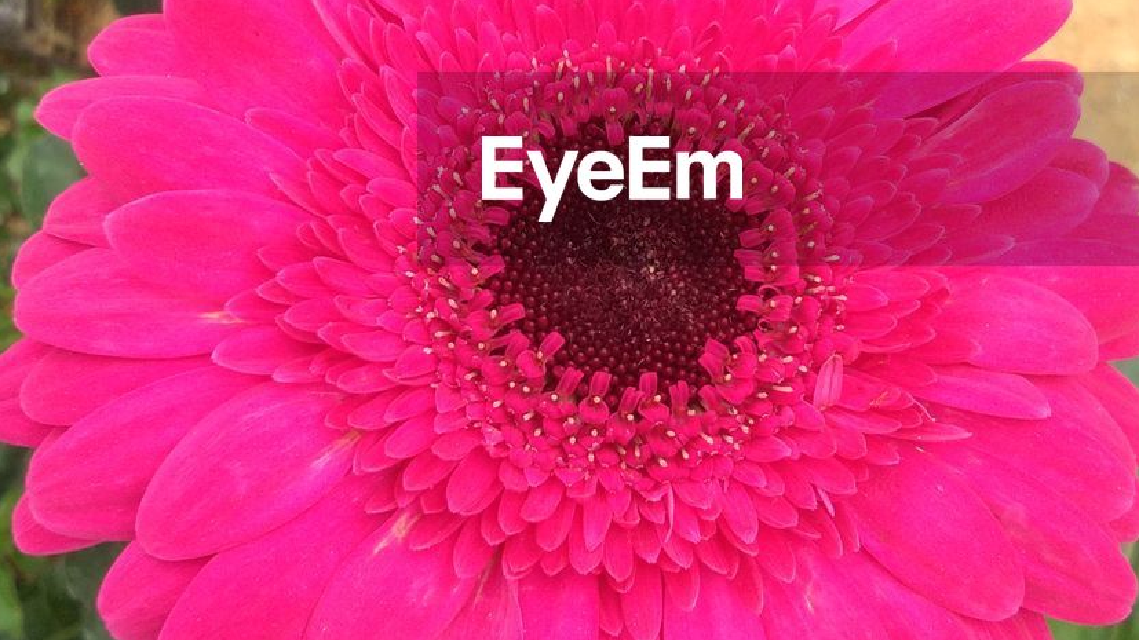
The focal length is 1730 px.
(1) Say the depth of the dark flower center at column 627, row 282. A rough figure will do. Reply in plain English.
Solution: 165 mm, roughly.
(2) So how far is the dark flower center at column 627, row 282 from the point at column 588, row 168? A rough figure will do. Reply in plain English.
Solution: About 12 mm apart.
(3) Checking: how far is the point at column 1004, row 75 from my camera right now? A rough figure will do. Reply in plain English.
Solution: Close to 160 mm.
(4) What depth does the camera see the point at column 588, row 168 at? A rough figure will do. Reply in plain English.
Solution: About 169 mm.
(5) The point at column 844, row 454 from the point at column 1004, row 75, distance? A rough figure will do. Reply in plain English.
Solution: Estimated: 38 mm.
